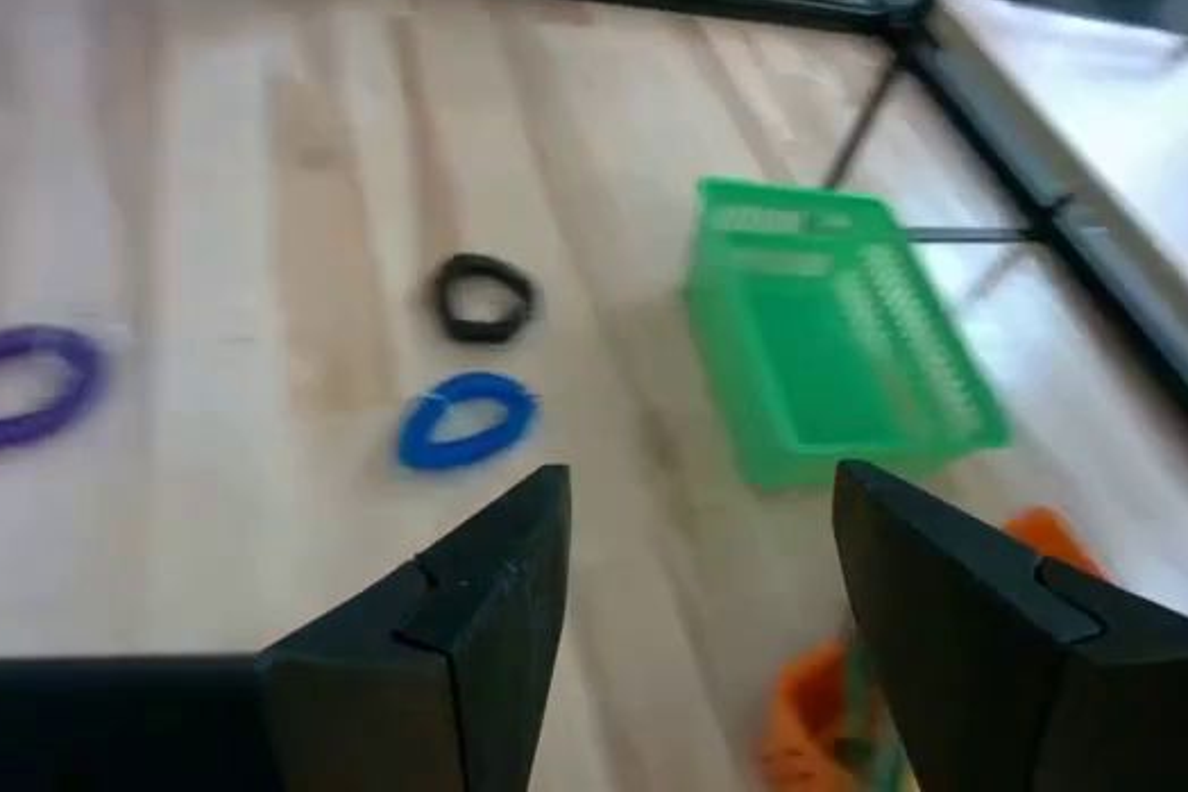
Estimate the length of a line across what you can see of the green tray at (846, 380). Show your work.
Actual span ≈ 11.6 cm
Opposite edges: (706, 365), (928, 286)
Apparent span = √((928 - 706)² + (365 - 286)²) = 236 px
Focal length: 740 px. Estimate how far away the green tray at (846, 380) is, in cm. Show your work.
Depth = focal length × actual span / apparent span = 740 × 11.6 / 236 = 36.4 cm
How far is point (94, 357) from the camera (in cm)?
26.6
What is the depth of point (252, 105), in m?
0.374
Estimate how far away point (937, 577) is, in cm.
7.7
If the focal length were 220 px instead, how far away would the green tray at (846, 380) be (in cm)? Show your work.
Depth = focal length × actual span / apparent span = 220 × 11.6 / 236 = 10.8 cm
